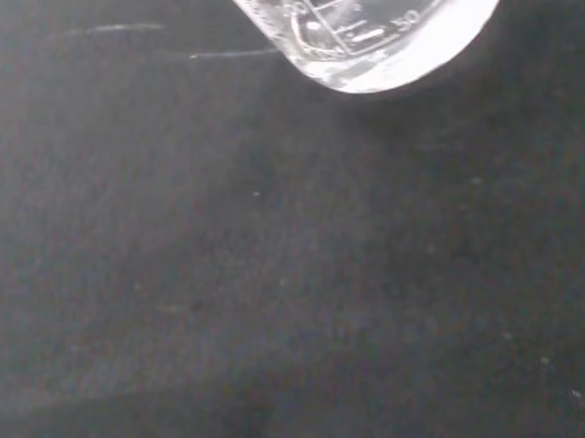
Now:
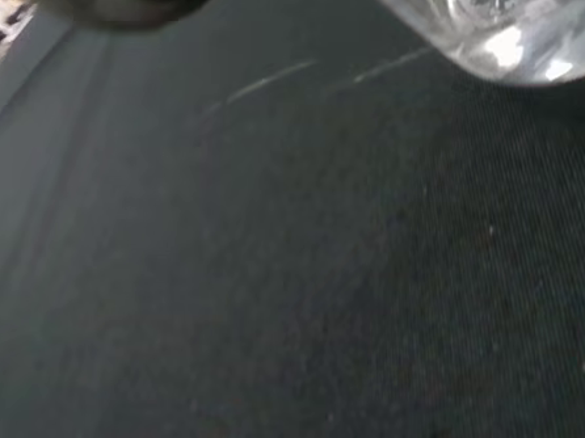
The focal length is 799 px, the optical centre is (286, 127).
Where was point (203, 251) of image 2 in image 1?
[55, 151]
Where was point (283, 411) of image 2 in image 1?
[106, 277]
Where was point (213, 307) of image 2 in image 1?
[59, 196]
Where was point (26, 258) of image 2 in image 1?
out of view
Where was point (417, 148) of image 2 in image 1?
[224, 127]
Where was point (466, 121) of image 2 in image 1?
[257, 120]
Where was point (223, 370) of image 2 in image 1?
[64, 242]
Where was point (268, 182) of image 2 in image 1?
[114, 114]
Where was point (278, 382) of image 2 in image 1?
[105, 258]
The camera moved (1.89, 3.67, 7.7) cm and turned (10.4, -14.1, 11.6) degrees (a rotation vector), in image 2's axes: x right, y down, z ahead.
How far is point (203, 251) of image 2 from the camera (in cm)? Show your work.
Same point in image 1: (55, 151)
Lens distortion: small
With the camera's turn undone = (55, 151) rotated by (-10.4, 14.1, -11.6) degrees = (278, 321)
Parallax in x = 278 - 203 = 75 px
Pixels from centre = 278 - 286 = -8 px
Depth = (focal length · move right - pixels from centre · move ahead) / parallax = (799 · 1.89 - (-8) · 7.7) / 75 = (1510.11 - (-61.6)) / 75 = 1571.71 / 75 = 21.0 cm
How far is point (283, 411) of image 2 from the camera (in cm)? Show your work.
Same point in image 1: (106, 277)
Lens distortion: small
With the camera's turn undone = (106, 277) rotated by (-10.4, 14.1, -11.6) degrees = (350, 444)
Parallax in x = 350 - 283 = 67 px
Pixels from centre = 350 - 286 = 64 px
Depth = (focal length · move right - pixels from centre · move ahead) / parallax = (799 · 1.89 - 64 · 7.7) / 67 = (1510.11 - 492.8) / 67 = 1017.31 / 67 = 15.2 cm
